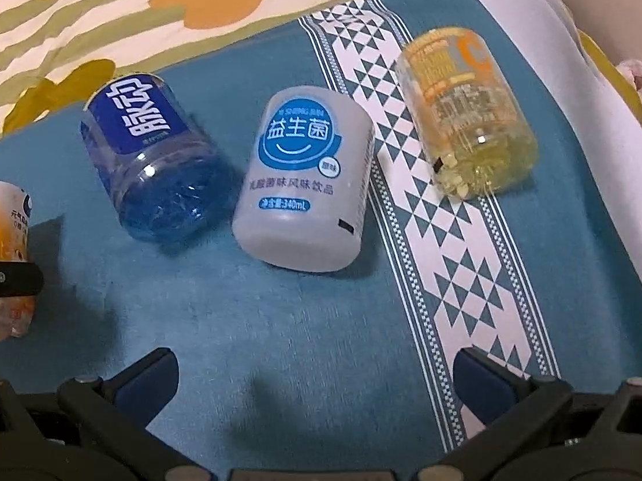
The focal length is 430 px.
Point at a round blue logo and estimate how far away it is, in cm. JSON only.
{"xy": [298, 136], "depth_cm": 18.7}
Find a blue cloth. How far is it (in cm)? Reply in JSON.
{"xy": [301, 371], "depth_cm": 21.0}
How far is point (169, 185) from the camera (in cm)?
20.1
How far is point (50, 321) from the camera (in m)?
0.236
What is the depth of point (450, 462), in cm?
6.0
